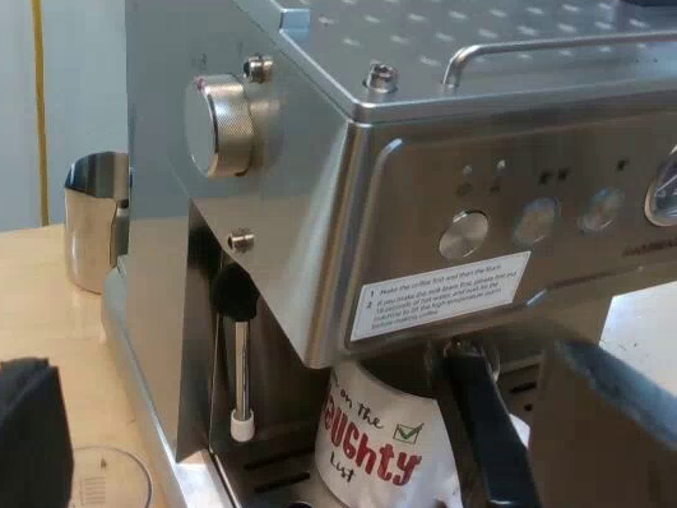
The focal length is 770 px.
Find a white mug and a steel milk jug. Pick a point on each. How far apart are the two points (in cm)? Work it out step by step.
White mug: at (378, 452), depth ≈ 38.3 cm
Steel milk jug: at (97, 216), depth ≈ 57.6 cm
Gap across the image ≈ 22.0 cm
Depth gap = 57.6 − 38.3 = 19.3 cm
Distance = √(gap across the image² + depth gap²) = √(22.0² + 19.3²) = 29.3 cm
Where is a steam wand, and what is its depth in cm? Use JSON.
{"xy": [239, 369], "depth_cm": 39.0}
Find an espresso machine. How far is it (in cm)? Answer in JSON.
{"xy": [409, 165], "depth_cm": 22.1}
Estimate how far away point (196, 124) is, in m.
0.29
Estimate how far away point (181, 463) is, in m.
0.43
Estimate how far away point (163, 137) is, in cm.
37.4
